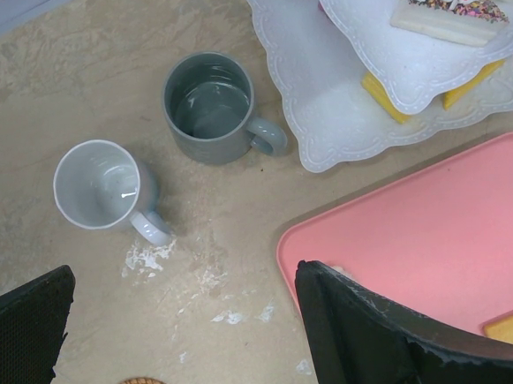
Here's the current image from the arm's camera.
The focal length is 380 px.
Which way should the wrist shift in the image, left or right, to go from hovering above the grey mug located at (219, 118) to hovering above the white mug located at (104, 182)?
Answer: Left
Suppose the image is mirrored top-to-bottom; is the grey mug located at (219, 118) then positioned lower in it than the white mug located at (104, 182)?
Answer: Yes
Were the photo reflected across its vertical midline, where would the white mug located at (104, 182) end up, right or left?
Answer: Right
